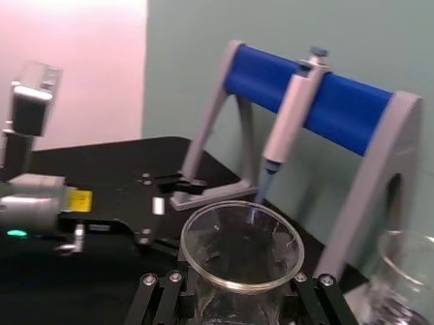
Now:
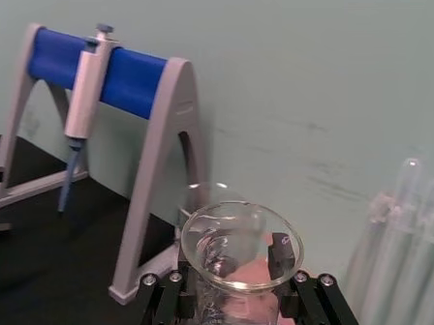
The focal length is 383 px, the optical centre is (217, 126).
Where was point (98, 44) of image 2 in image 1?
[311, 68]
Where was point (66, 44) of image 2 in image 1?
[270, 63]
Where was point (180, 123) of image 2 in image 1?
[397, 164]
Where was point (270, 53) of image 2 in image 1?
out of view
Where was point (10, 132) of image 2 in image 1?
[199, 142]
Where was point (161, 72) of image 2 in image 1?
[384, 105]
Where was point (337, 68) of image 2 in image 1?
out of view
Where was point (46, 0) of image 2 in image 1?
[239, 16]
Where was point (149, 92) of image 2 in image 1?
[366, 126]
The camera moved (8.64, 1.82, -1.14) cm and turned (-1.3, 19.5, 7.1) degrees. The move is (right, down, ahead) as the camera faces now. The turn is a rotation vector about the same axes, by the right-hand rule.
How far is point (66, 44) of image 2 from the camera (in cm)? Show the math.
Same point in image 1: (270, 63)
Lens distortion: small
Corrected for the turn = (270, 63) rotated by (1.3, -19.5, -7.1) degrees = (129, 55)
Disparity in x = 129 − 66 = 63 px
Pixels from centre = 129 − 217 = -88 px
Depth = (focal length × move right − pixels from centre × move ahead) ÷ disparity = (383 × 8.64 − (-88) × (-1.14)) ÷ 63 = (3309.12 − 100.32) ÷ 63 = 3208.8 ÷ 63 = 50.9 cm
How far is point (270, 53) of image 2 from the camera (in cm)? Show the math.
Same point in image 1: out of view, so can't triangulate
Depth ≈ 43.3 cm
